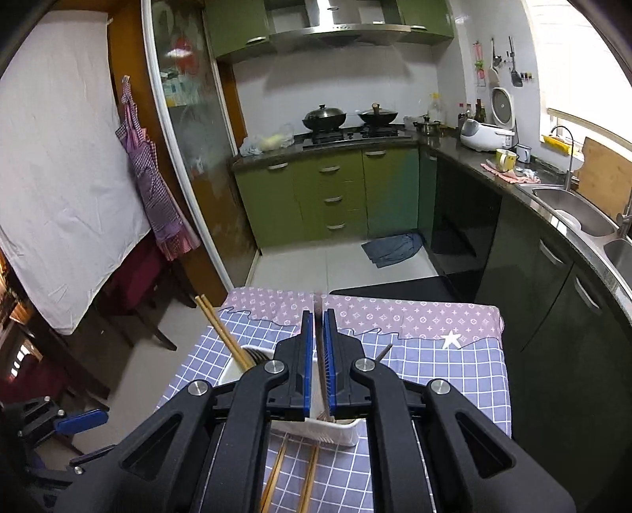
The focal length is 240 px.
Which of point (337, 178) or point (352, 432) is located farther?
point (337, 178)

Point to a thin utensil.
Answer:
(321, 355)

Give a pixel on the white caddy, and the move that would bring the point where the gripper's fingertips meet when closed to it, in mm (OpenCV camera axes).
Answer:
[336,432], offset (20, 128, 60)

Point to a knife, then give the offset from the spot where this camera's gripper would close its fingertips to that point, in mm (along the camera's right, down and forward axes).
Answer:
(318,316), offset (1, -10, -14)

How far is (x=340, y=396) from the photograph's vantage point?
7.1 centimetres

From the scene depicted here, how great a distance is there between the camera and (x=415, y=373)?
338 mm

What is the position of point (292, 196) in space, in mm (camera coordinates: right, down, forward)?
(-153, -449, 1668)

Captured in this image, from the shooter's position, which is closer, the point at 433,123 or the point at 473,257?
the point at 473,257

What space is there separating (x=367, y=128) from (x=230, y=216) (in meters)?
1.20

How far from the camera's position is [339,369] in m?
0.08

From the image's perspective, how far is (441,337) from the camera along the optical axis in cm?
37.8

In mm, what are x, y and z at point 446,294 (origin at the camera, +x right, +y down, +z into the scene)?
(823, 209, 1348)

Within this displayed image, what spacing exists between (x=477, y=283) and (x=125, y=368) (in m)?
2.24

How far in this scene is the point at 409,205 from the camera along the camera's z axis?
1688mm

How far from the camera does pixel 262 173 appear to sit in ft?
5.12

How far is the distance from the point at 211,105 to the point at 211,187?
614 mm

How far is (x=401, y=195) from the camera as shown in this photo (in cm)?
163.6

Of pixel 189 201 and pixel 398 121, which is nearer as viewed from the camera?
pixel 189 201

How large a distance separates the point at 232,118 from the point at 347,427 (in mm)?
2012

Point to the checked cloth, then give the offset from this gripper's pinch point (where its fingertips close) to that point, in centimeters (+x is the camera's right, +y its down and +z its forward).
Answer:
[454, 375], offset (22.8, 15.0, 18.6)

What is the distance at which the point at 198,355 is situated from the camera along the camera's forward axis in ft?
1.43
